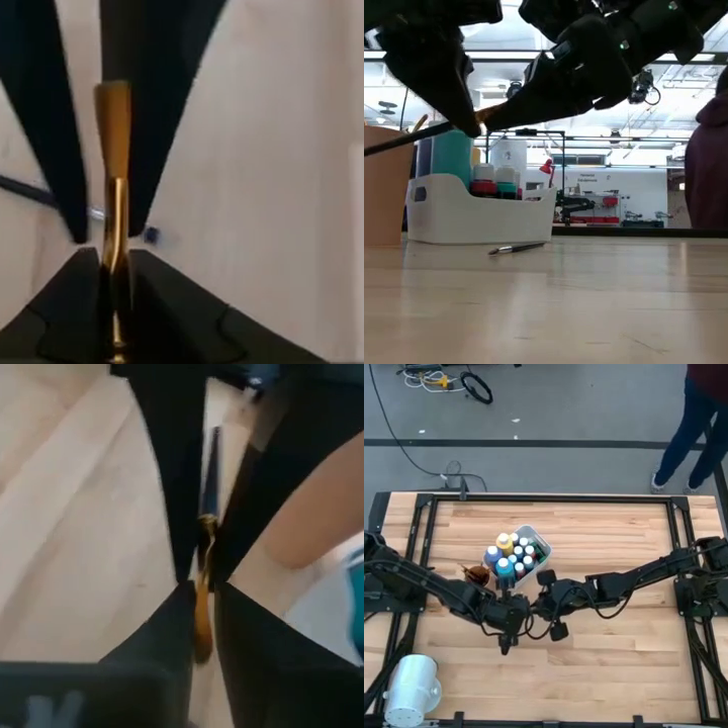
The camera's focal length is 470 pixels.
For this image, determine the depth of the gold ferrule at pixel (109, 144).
91 mm
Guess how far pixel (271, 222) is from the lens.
220 mm
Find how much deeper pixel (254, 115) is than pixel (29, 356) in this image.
173 mm
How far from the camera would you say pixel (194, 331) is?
68 mm
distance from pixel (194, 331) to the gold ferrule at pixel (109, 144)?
39 mm
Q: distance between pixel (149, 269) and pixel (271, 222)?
136 mm
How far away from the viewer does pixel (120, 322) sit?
87 mm
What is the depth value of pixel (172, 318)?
72 mm
